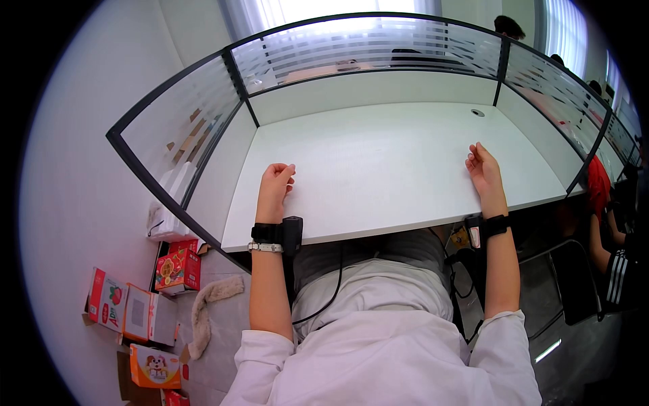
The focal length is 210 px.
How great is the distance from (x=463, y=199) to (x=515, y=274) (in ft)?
1.17

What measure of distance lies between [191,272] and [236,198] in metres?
1.09

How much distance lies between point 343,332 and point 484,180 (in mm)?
406

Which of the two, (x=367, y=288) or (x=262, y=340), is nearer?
(x=262, y=340)

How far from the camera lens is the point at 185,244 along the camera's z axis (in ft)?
4.64

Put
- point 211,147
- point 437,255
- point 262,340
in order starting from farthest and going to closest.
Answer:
point 437,255
point 211,147
point 262,340

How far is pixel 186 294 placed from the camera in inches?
45.89

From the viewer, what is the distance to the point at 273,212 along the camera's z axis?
371 millimetres

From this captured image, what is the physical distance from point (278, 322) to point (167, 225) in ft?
5.10

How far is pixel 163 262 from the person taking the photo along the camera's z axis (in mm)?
1159

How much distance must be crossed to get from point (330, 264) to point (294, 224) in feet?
0.54

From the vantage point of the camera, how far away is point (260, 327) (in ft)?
1.03

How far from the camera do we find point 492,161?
1.149ft

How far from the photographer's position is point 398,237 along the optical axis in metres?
0.52

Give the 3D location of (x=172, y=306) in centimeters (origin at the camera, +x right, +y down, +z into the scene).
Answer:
(-122.2, 66.4, 108.3)

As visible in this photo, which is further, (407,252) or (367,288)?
(407,252)

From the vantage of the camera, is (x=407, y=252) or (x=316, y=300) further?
(x=407, y=252)

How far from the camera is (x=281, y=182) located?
39.1 centimetres

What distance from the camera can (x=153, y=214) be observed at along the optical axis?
1.14 m

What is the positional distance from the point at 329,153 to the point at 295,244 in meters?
0.42

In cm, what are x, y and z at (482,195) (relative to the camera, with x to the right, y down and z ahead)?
(30.8, -4.5, 36.0)

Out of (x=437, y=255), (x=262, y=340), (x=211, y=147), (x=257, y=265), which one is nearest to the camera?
(x=262, y=340)

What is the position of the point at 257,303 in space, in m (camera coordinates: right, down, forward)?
(-0.139, 0.150, 0.323)
